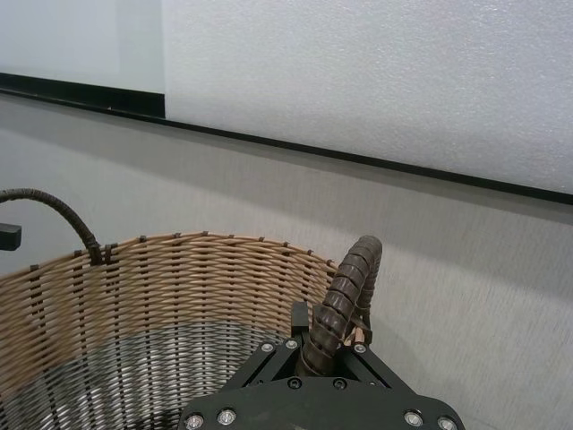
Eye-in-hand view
Query: Does pixel (x=295, y=37) sit beyond the 30 cm mark from the camera?
Result: Yep
Query: How far does pixel (x=530, y=413) lie from the point of view of this shot?
Result: 48.4 cm
Query: What's the z-distance of pixel (x=172, y=115) from the camera?
Result: 69.6 cm
Query: Are the camera and the handle located at (x=348, y=285) separated by more than 24 cm?
Result: Nope
Query: does pixel (x=406, y=37) sit closer to the lens than pixel (x=173, y=118) does
Result: Yep
Query: Range to pixel (x=482, y=152)?
Result: 41.9 cm
